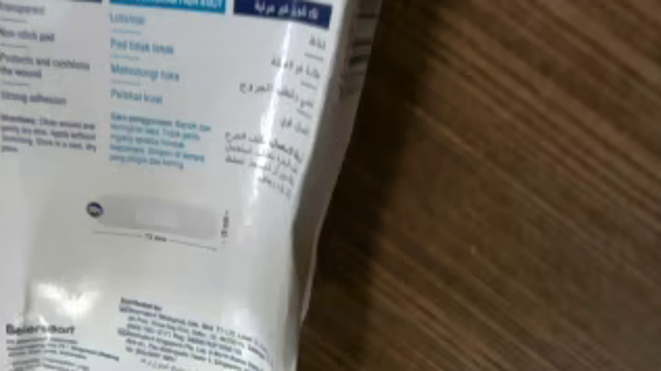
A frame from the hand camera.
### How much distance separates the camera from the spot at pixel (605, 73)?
Approximately 12.7 centimeters

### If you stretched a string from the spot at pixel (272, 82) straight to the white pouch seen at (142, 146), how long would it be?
Approximately 2.6 centimeters

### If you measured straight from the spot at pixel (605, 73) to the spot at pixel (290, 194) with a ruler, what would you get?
Approximately 5.8 centimeters

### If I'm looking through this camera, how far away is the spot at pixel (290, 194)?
Approximately 11.4 centimeters

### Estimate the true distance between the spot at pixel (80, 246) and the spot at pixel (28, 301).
Approximately 1.7 centimeters

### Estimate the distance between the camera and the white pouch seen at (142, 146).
Approximately 11.6 centimeters

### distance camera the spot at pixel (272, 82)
Approximately 10.9 centimeters

